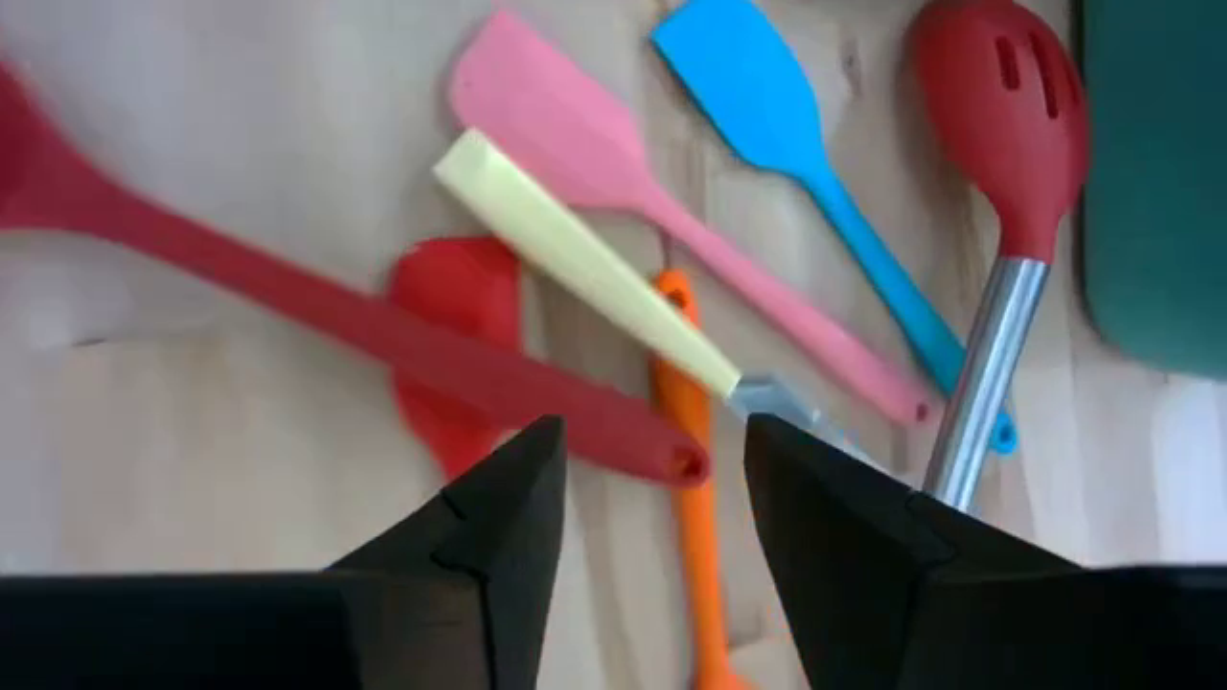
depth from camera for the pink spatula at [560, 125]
192 millimeters or so.
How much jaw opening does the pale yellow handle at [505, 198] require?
17 millimeters or so.
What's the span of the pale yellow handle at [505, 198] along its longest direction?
Probably 110 millimeters.
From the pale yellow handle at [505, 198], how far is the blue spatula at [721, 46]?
I'd say 88 millimeters.
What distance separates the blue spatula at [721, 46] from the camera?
199 millimeters.
